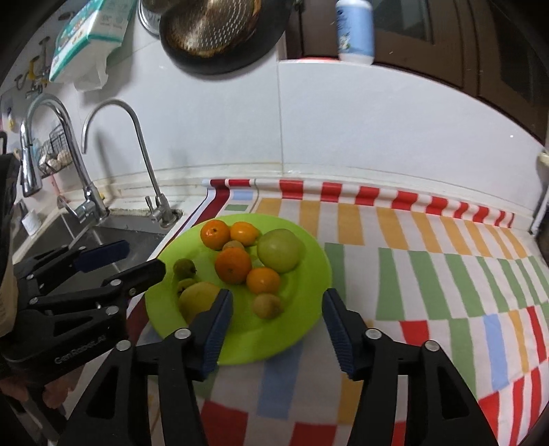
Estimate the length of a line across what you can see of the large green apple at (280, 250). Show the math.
True size ≈ 5.2 cm
Opposite edges: (266, 232), (295, 268)
Size in pixels = √((295 − 266)² + (268 − 232)²) = 46 px
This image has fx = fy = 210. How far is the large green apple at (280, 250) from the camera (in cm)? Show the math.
Depth = focal length × true size ÷ size in pixels = 210 × 5.2 ÷ 46 = 23.7 cm
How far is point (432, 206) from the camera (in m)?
0.316
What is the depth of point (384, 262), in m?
0.253
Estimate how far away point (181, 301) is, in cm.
17.6
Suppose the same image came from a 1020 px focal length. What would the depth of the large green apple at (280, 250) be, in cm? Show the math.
Depth = focal length × true size ÷ size in pixels = 1020 × 5.2 ÷ 46 = 115.3 cm
